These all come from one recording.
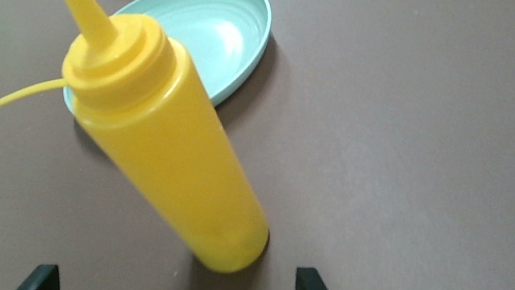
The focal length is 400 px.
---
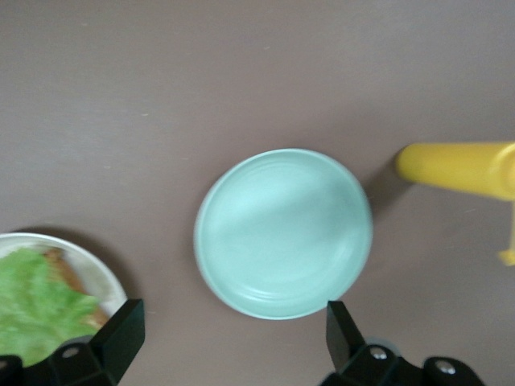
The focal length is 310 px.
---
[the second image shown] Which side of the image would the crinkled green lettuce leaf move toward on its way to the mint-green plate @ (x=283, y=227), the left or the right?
right
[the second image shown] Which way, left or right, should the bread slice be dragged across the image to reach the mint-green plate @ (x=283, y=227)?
right
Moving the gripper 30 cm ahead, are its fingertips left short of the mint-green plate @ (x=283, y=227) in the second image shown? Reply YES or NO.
NO
